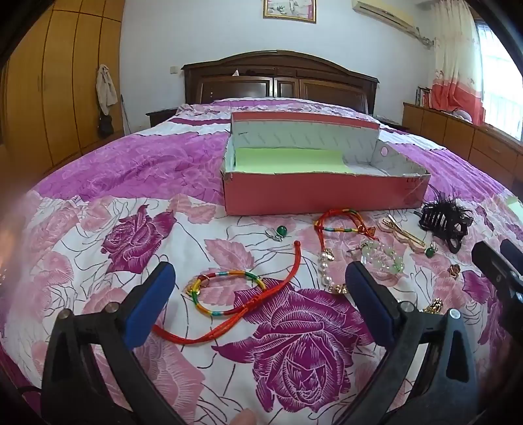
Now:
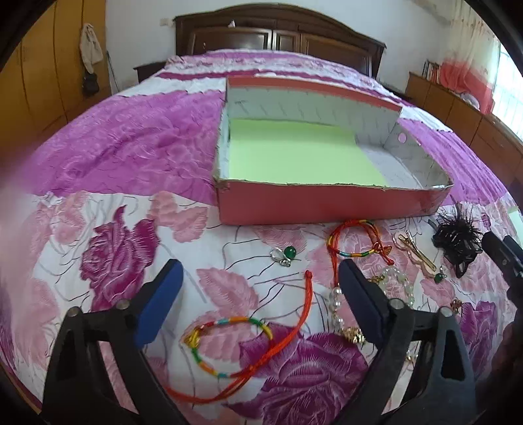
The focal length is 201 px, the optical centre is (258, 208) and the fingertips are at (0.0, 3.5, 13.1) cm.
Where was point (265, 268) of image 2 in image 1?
[261, 241]
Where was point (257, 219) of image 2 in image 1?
[256, 210]
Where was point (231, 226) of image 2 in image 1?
[235, 216]
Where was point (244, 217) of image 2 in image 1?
[245, 208]
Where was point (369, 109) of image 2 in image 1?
[351, 130]
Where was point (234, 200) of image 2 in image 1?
[237, 192]
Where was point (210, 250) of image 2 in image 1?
[216, 229]
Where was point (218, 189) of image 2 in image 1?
[224, 181]
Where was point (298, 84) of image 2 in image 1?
[289, 115]
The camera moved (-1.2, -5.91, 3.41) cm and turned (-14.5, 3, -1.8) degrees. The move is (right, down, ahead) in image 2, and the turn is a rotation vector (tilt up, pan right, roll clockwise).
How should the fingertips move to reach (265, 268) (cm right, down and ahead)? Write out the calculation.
In image 1: (261, 241)
Lens distortion: small
Without the rotation = (261, 241) rotated by (14.5, -3, 1.8) degrees = (250, 190)
Disparity in y = 190 − 268 = -78 px
Pixels from centre = 190 − 208 = -18 px
Depth = (focal length × move down − pixels from centre × move ahead) / disparity = (201 × (-5.91) − (-18) × 3.41) / (-78) = (-1187.91 − (-61.38)) / (-78) = -1126.53 / (-78) = 14.4 cm
Right of the camera = (x − centre x) × depth / focal length = (265 − 258) × 14.4 / 201 = 0.5 cm
Down from the camera = (y − centre y) × depth / focal length = (268 − 208) × 14.4 / 201 = 4.3 cm
From the fingertips = (right, down, depth) − fingertips = (0.5, 4.3, 14.4) − (0.0, 3.5, 13.1) = (0.5, 0.8, 1.3) cm
Between the fingers? maybe
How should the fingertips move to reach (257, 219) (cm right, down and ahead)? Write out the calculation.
In image 1: (256, 210)
Lens distortion: small
Without the rotation = (256, 210) rotated by (14.5, -3, 1.8) degrees = (246, 158)
Disparity in y = 158 − 219 = -61 px
Pixels from centre = 158 − 208 = -50 px
Depth = (focal length × move down − pixels from centre × move ahead) / disparity = (201 × (-5.91) − (-50) × 3.41) / (-61) = (-1187.91 − (-170.5)) / (-61) = -1017.41 / (-61) = 16.7 cm
Right of the camera = (x − centre x) × depth / focal length = (257 − 258) × 16.7 / 201 = -0.1 cm
Down from the camera = (y − centre y) × depth / focal length = (219 − 208) × 16.7 / 201 = 0.9 cm
From the fingertips = (right, down, depth) − fingertips = (-0.1, 0.9, 16.7) − (0.0, 3.5, 13.1) = (-0.1, -2.6, 3.6) cm
Between the fingers? no
